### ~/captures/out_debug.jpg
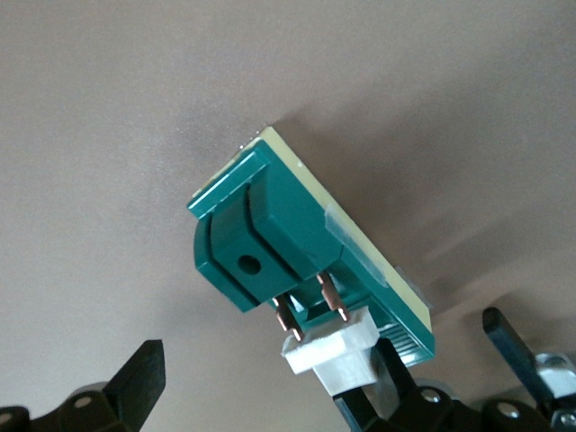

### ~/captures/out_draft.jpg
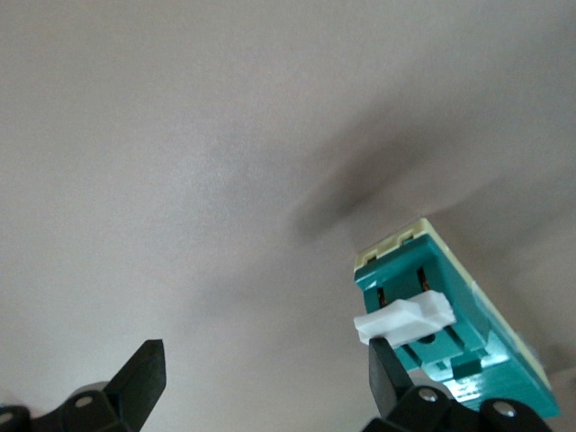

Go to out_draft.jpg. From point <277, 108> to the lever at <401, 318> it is 4.5 in.
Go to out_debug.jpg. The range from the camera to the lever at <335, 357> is 5.3 in.
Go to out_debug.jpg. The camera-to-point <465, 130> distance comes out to 5.2 in.
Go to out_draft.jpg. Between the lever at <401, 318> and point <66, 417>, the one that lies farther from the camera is the lever at <401, 318>.
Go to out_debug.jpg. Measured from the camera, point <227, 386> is 9.2 in away.
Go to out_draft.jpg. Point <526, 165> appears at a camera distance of 6.1 in.
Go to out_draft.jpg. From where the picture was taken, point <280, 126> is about 7.0 in away.
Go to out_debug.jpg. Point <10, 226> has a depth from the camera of 8.0 in.
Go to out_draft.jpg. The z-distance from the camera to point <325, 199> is 7.5 in.
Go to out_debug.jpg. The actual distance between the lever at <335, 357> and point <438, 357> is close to 3.4 in.
